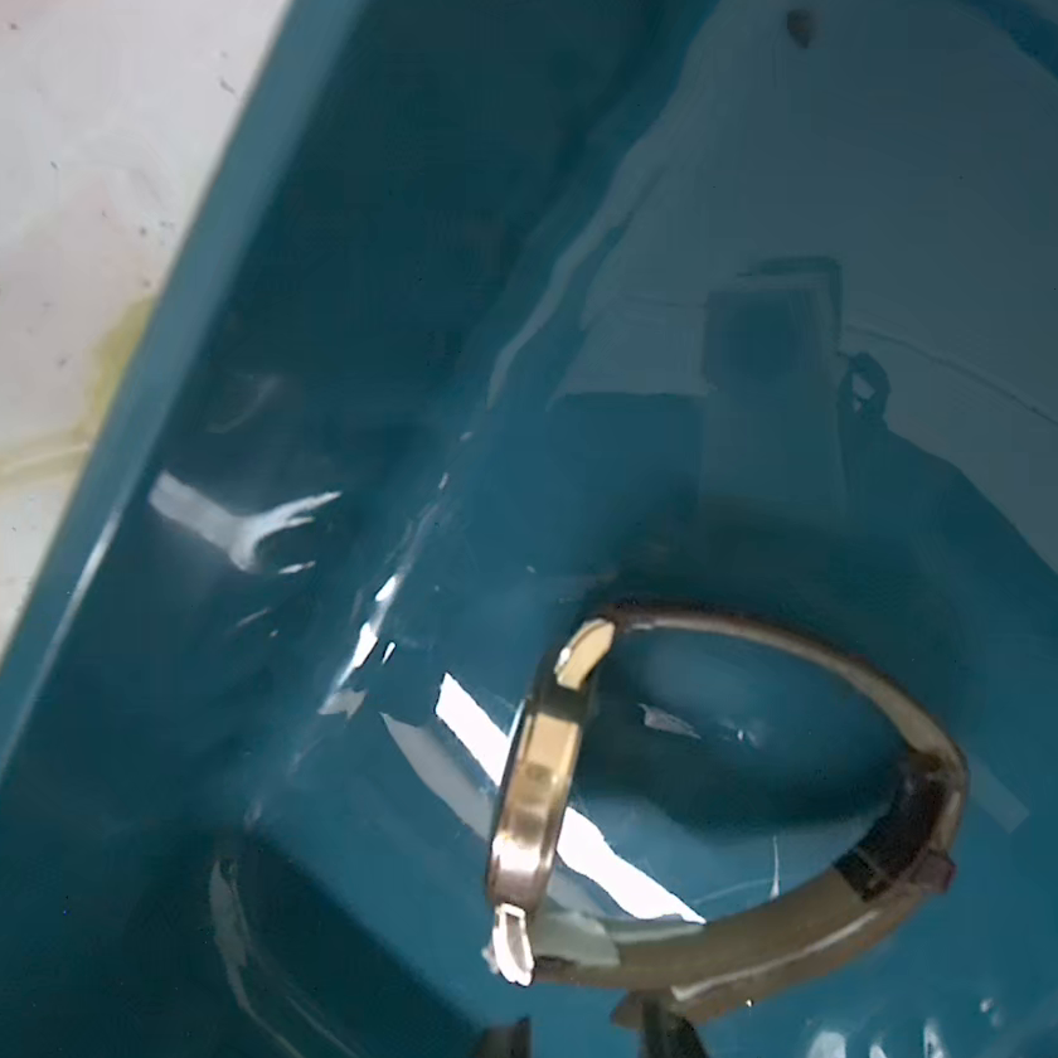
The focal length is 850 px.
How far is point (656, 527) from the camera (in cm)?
13.4
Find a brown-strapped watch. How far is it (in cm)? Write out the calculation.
Location: (724, 962)
Edge pixels: (502, 784), (952, 870)
Size in the image = √((952 - 502)² + (870 - 784)²) = 458 px
Actual size ≈ 6.8 cm
Distance from the camera = focal length × actual size / size in the image = 850 × 6.8 / 458 = 12.6 cm
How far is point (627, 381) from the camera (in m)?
0.129
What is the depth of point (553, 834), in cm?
11.7
